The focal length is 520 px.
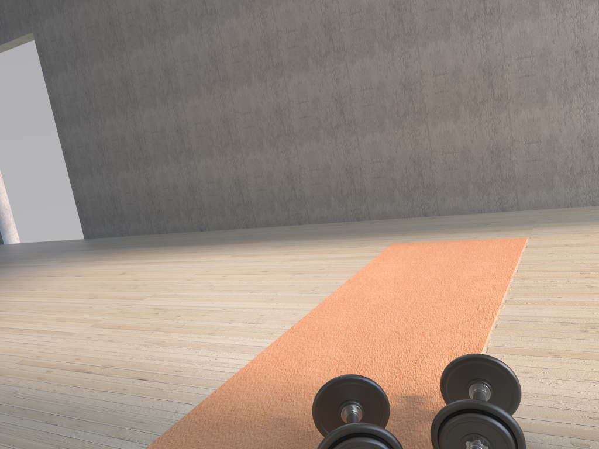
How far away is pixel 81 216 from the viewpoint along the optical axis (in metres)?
5.28

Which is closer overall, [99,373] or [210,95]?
[99,373]

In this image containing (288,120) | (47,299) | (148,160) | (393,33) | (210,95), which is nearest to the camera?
(47,299)

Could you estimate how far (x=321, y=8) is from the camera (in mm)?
3547

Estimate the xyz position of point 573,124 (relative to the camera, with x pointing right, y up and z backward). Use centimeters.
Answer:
(158, 58, -299)

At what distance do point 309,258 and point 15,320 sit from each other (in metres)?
1.61

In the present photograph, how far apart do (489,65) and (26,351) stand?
2.91 meters

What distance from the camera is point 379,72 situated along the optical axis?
11.4 feet

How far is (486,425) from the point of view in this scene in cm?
97

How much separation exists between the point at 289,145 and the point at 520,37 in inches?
67.3

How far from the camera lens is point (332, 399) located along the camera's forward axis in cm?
116

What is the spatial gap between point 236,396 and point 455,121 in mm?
2433

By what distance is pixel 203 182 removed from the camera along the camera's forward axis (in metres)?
4.40

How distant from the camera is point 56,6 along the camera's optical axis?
4.74 meters

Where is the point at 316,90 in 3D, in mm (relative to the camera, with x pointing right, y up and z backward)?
(119, 956, -3711)

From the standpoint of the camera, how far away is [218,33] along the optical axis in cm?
399

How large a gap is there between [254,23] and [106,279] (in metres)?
2.10

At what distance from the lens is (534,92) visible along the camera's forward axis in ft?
10.0

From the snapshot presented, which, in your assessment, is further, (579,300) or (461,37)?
(461,37)

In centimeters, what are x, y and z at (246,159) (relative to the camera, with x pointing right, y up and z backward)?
(-42, 52, -414)

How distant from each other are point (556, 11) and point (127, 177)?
3.67 m

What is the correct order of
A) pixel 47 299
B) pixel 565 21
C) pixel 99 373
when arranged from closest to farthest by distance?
pixel 99 373, pixel 565 21, pixel 47 299

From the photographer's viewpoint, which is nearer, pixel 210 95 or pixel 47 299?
pixel 47 299
